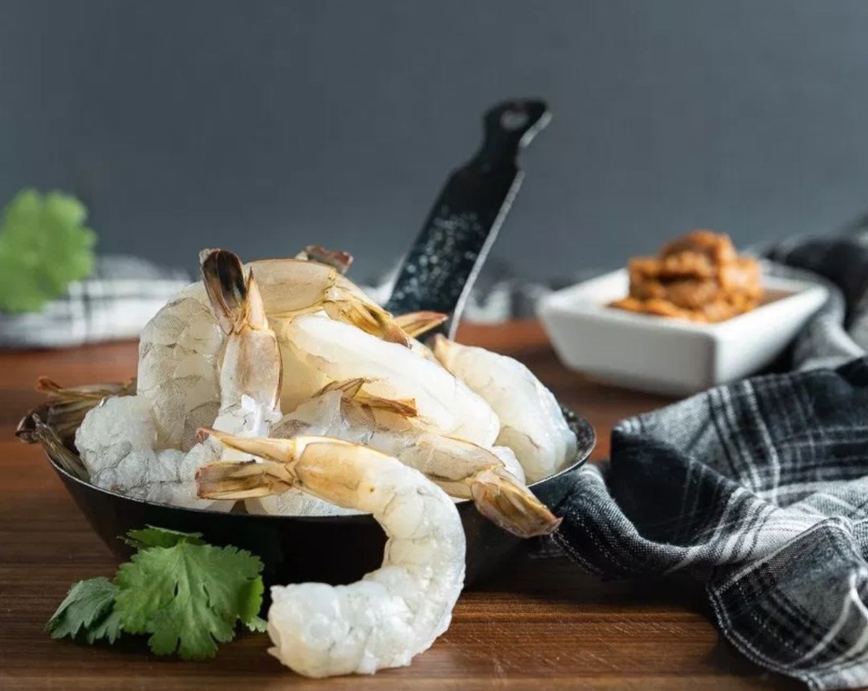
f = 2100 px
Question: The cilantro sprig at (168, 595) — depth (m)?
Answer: about 0.568 metres

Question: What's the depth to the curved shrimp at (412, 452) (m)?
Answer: about 0.580 metres

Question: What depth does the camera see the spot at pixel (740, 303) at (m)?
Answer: about 0.927 metres

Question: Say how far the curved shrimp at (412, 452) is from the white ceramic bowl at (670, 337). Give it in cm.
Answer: about 32.1 centimetres

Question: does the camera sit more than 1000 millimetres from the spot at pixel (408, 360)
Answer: no

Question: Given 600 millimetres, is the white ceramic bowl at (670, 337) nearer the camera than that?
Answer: no

